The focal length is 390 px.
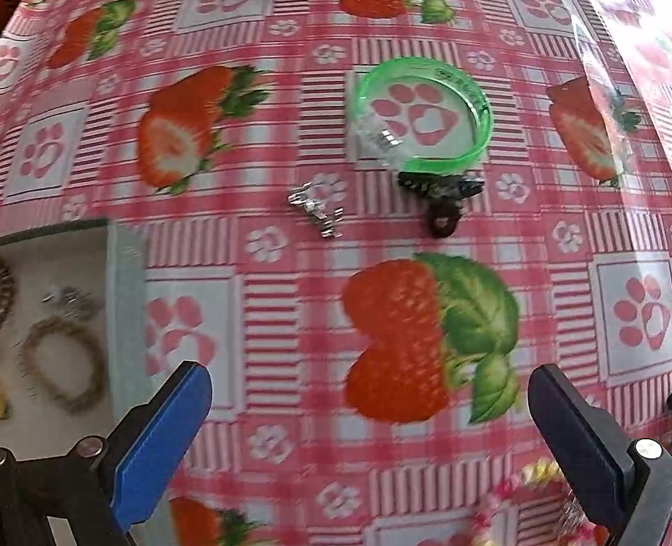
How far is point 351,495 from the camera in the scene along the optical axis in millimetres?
158

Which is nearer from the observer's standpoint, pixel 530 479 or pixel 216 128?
pixel 530 479

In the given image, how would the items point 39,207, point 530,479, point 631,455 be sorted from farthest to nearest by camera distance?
1. point 39,207
2. point 530,479
3. point 631,455

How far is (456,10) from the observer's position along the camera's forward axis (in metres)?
0.221

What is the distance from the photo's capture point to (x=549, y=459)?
157mm

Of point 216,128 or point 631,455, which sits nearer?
point 631,455

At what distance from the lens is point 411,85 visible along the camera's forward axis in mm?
205

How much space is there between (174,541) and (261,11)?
1.070ft

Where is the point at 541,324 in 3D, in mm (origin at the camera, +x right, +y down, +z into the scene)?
(101, 27, 172)

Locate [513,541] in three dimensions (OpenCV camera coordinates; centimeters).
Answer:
(8.6, 13.9, 14.7)

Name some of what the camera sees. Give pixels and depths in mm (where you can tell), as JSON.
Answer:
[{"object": "black hair clip", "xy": [445, 194], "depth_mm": 171}, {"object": "green bangle", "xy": [420, 121]}, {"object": "silver clip", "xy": [319, 208], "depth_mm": 187}]

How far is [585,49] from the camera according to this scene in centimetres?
21.2

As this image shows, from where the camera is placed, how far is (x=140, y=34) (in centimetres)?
22.6

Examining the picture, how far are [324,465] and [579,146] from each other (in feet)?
0.746

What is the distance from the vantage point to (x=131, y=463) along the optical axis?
0.220 feet

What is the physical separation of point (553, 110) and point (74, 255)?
29.5 cm

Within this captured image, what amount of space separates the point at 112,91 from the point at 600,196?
32.4 cm

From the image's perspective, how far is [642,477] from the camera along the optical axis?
0.052 m
